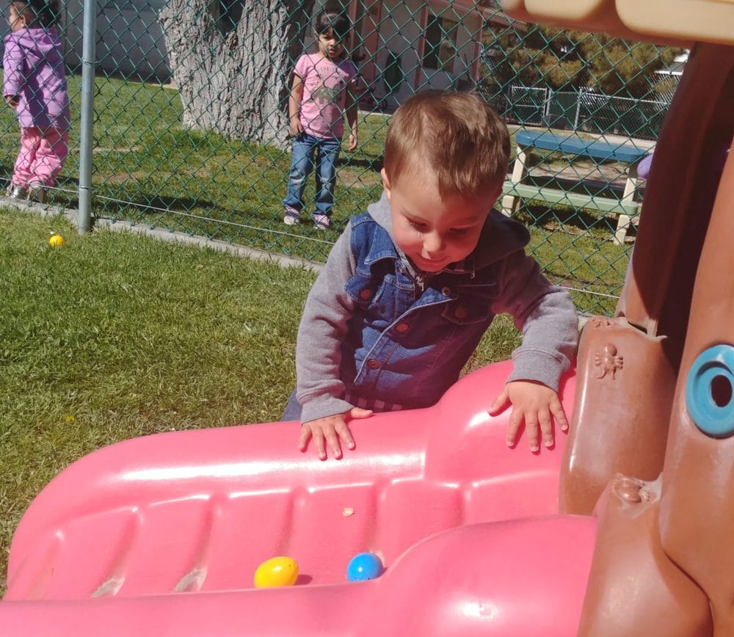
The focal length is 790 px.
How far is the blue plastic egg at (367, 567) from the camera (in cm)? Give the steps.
Opposite edges: (346, 567), (383, 567)
Physical size ≈ 6.7 cm
Size in the image = 383 − 346 = 37 px
Depth = focal length × physical size / size in the image = 790 × 6.7 / 37 = 143.1 cm
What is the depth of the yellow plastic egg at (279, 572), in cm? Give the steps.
Opposite edges: (254, 573), (299, 573)
Physical size ≈ 8.1 cm
Size in the image = 299 − 254 = 45 px
Depth = focal length × physical size / size in the image = 790 × 8.1 / 45 = 142.2 cm
